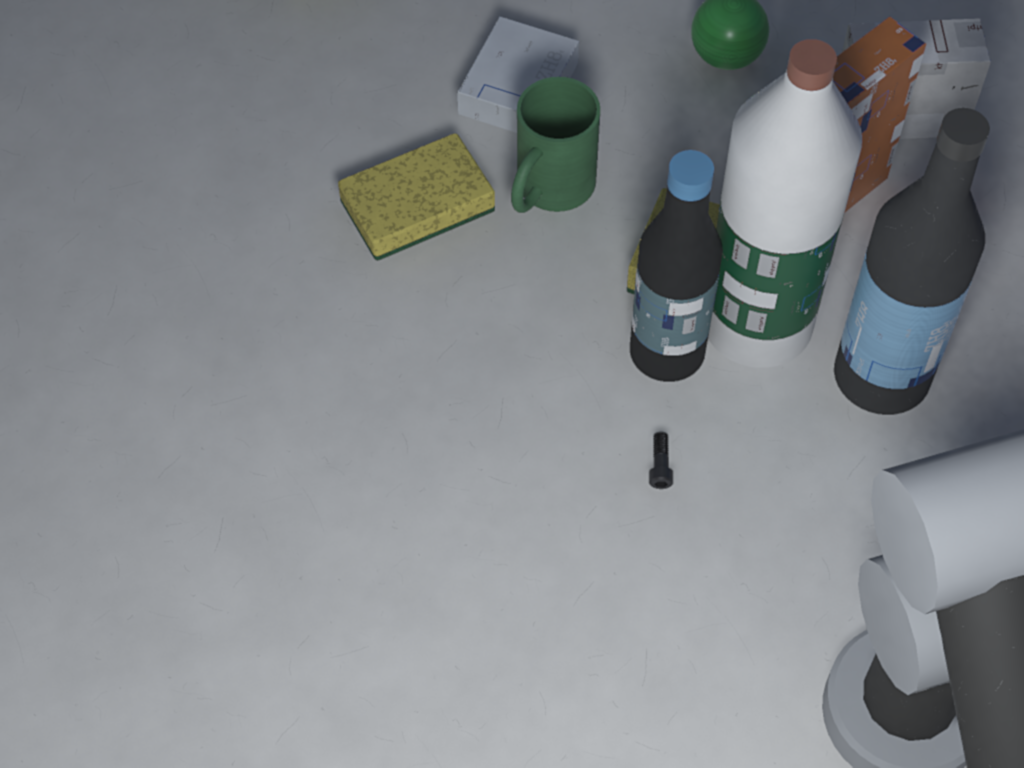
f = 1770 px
Question: Camera-to-box seen at (513, 70) range? Use a full sentence.
Answer: The estimated depth of the box seen at (513, 70) from the camera is 1.49 meters.

Question: How far back from the lens is point (450, 308)? Use a full sentence.
Answer: From the viewpoint of this photo, point (450, 308) is 1.41 meters away.

Question: From the camera, how far is the mug seen at (556, 161)? Use a full sentence.
Answer: The distance between the camera and the mug seen at (556, 161) comes out to 1.40 meters.

Question: What's the distance to the bottle seen at (677, 276) from the camera position? Use a full sentence.
Answer: The distance between the camera and the bottle seen at (677, 276) comes out to 1.25 meters.

Question: Give the depth of the bolt seen at (661, 463) relative to the camera. Use a full sentence.
Answer: Seen from the camera, the bolt seen at (661, 463) lies at a depth of 1.32 meters.

Question: Judging by depth only, is point (534, 96) nearer to the viewer than point (703, 233)?
Answer: nope

